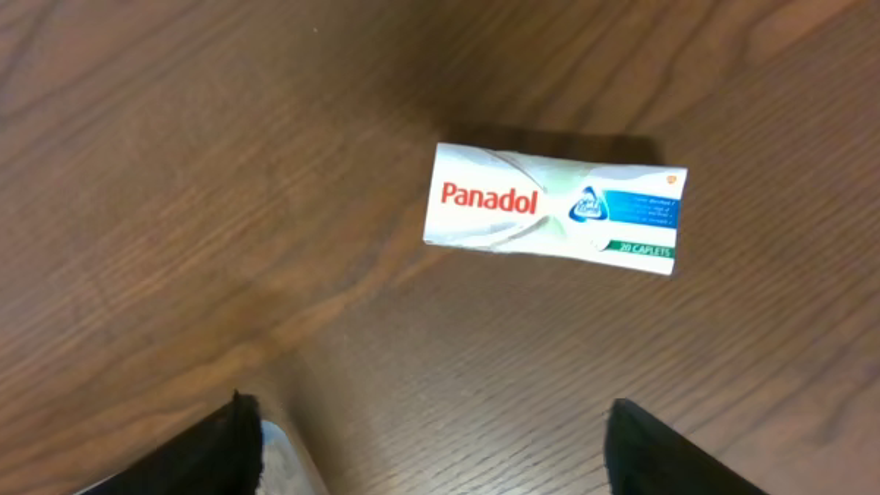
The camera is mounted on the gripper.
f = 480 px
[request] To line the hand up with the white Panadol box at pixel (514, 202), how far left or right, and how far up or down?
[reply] Right 3.8 cm; up 0.1 cm
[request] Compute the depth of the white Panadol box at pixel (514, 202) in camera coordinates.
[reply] 23.1 cm
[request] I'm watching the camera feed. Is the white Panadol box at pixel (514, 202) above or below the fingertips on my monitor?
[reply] Above
